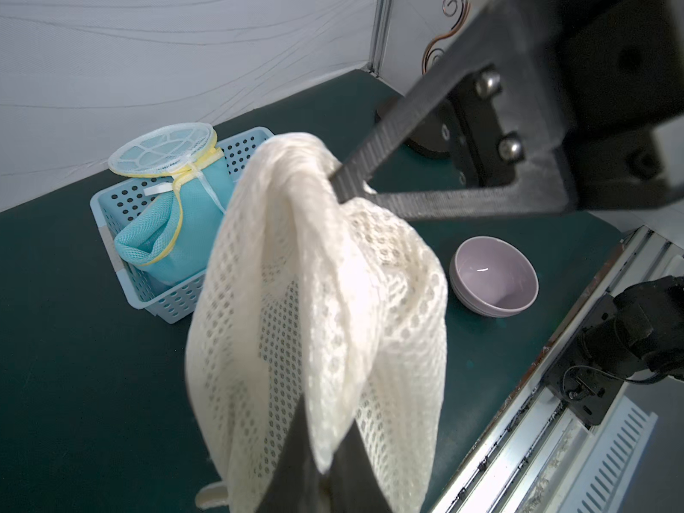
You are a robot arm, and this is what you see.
distance from pixel (272, 59) to pixel (481, 339)?
A) 679 mm
B) 1055 mm

A

Which is farther from the spot the photo was taken from, pixel (481, 339) or pixel (414, 28)?
A) pixel (481, 339)
B) pixel (414, 28)

B

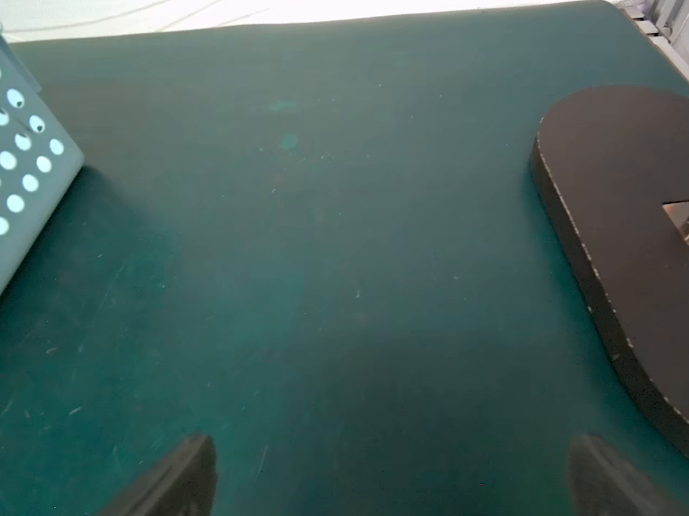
distance from pixel (441, 110) to pixel (295, 282)?
A) 324 mm
B) 173 mm
C) 606 mm

B

Which is farther from the spot the photo was taken from, pixel (388, 514) or pixel (441, 110)?
A) pixel (441, 110)
B) pixel (388, 514)

A

